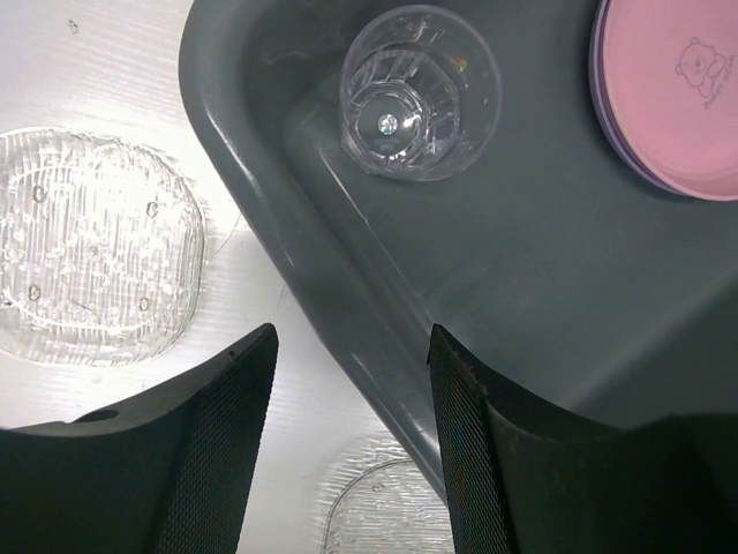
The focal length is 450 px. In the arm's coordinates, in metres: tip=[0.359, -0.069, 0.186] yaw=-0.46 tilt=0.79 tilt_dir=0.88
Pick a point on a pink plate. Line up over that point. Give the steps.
Pink plate: at (670, 51)
Going straight down, the gripper lands at: (337, 315)
Offset right in the picture ~ 0.268 m
Offset up in the picture ~ 0.165 m
Picture right, in the arm's axes = (cos(yaw), sin(yaw)) = (cos(-0.46), sin(-0.46)) = (0.896, -0.444)
Picture up, in the arm's axes = (-sin(yaw), cos(yaw)) = (0.444, 0.896)
Move = offset right * picture right + offset up * picture up = 0.268 * (0.896, -0.444) + 0.165 * (0.444, 0.896) = (0.313, 0.029) m
Target = tip + move = (0.359, -0.069) + (0.313, 0.029) = (0.672, -0.040) m
Length of the move = sqrt(0.313**2 + 0.029**2) = 0.314 m
Lined up already (within 0.02 m)? 0.314 >= 0.02, so no
